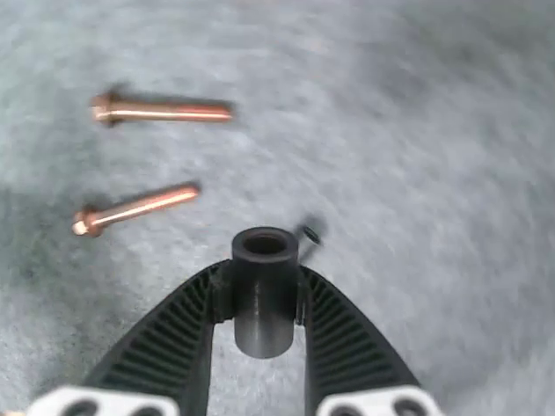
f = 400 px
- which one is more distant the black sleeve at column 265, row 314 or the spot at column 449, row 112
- the spot at column 449, row 112
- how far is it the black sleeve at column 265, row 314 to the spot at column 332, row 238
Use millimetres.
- 133 millimeters
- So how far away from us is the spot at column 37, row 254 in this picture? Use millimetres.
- 262 millimeters
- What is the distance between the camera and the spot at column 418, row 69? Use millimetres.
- 211 millimeters
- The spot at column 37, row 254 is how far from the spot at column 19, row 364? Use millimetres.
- 88 millimeters
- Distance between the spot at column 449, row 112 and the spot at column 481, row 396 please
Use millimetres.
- 190 millimeters
